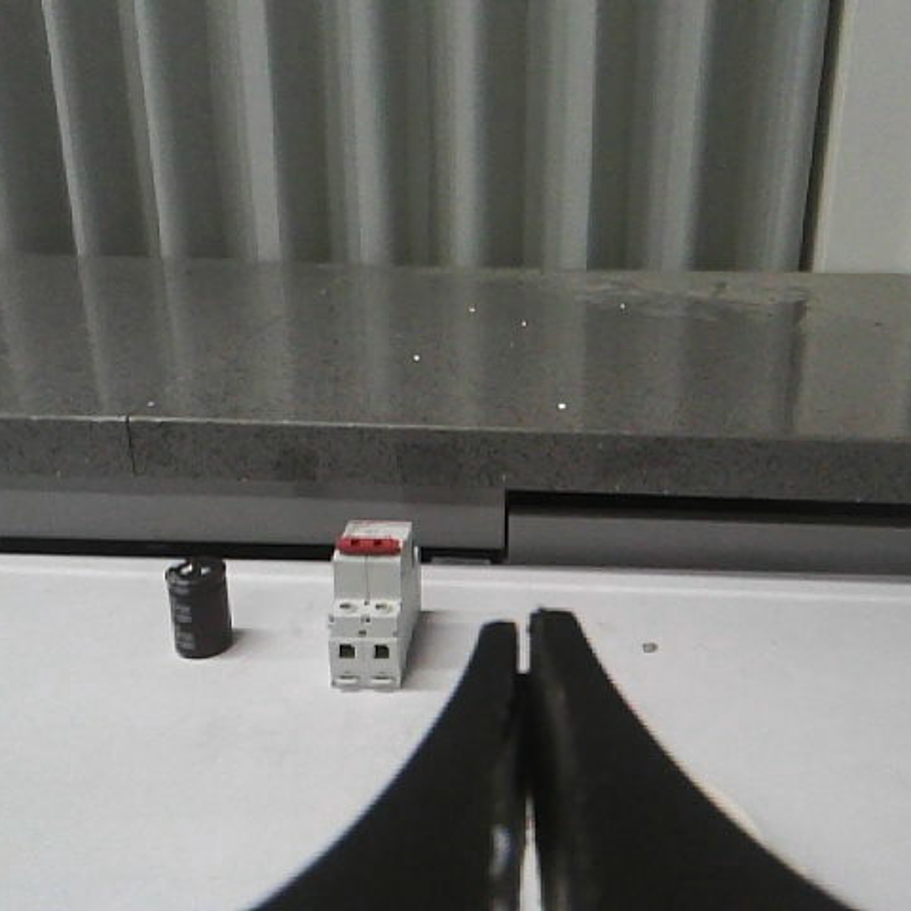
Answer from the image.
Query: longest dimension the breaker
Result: 8.5cm
